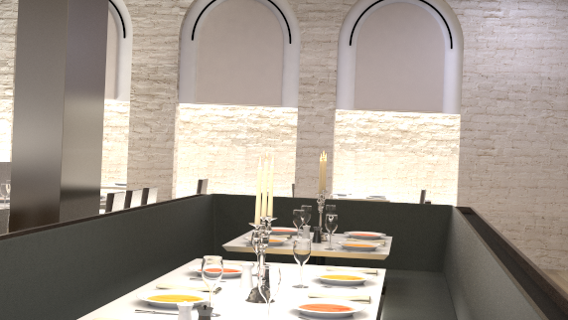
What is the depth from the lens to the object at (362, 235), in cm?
668.1
